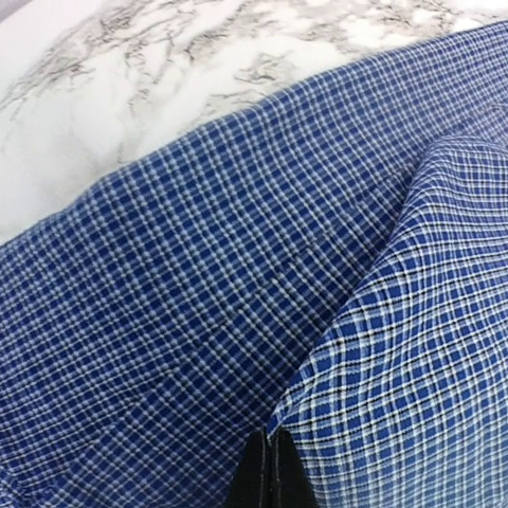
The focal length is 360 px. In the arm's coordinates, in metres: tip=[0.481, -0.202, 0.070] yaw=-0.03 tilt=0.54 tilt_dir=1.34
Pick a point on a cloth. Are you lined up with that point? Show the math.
Cloth: at (407, 191)
Where the gripper would land: (259, 403)
Gap right in the picture ≈ 0.072 m
Gap up in the picture ≈ 0.091 m
Picture right, in the arm's axes = (cos(yaw), sin(yaw)) = (cos(-0.03), sin(-0.03)) = (1.000, -0.030)
Picture up, in the arm's axes = (-sin(yaw), cos(yaw)) = (0.030, 1.000)
Move = gap right · picture right + gap up · picture up = 0.072 · (1.000, -0.030) + 0.091 · (0.030, 1.000) = (0.075, 0.089) m
Goal = tip + move = (0.481, -0.202) + (0.075, 0.089) = (0.556, -0.113) m
Length of the move = √(0.075² + 0.089²) = 0.116 m
Lined up (within 0.02 m)? 0.116 ≥ 0.02, so no
